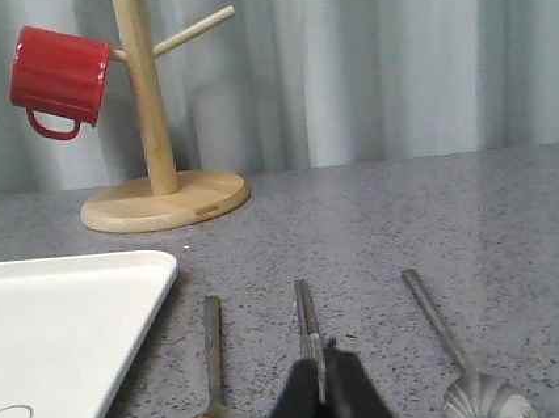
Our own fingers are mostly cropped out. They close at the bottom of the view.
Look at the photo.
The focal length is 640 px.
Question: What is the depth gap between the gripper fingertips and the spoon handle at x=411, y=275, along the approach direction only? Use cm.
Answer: 26.7 centimeters

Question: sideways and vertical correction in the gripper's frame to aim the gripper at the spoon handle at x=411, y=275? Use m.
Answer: Right by 0.055 meters and down by 0.098 meters

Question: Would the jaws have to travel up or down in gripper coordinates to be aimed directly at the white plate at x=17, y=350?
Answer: Down

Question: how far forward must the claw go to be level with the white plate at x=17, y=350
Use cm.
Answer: 21.4 centimeters

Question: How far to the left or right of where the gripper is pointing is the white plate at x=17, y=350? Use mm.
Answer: Left by 169 millimeters

